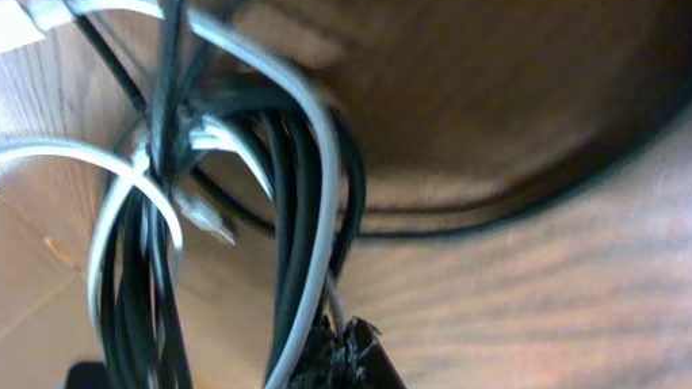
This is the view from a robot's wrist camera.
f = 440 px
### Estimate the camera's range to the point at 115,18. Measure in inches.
5.5 in

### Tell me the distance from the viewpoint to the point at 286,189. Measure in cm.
11.3 cm

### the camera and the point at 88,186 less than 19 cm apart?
no

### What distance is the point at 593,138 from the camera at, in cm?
7.6 cm

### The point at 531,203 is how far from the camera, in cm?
9.2 cm

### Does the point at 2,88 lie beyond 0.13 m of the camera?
yes

